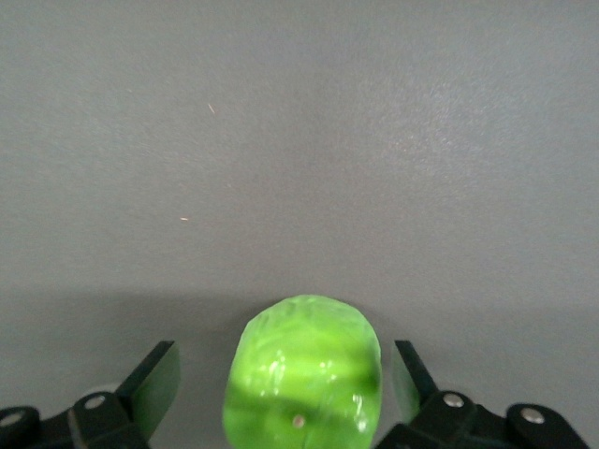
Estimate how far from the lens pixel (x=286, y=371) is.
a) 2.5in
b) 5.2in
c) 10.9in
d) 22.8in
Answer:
b
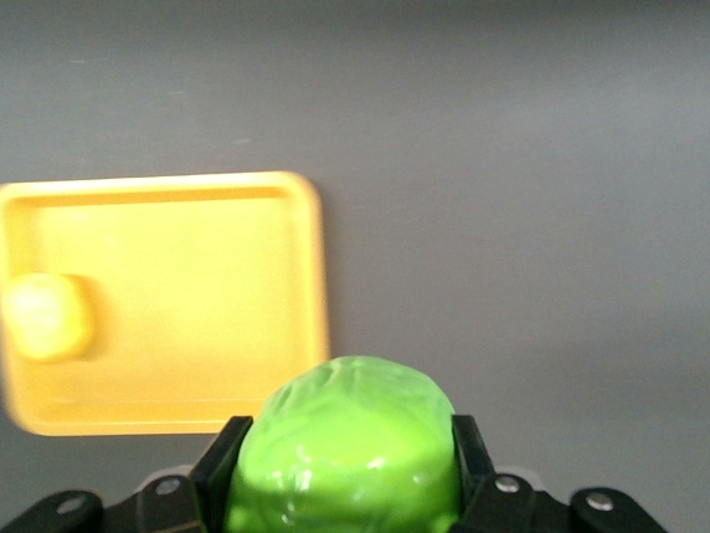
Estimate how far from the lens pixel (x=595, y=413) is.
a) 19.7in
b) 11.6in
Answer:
a
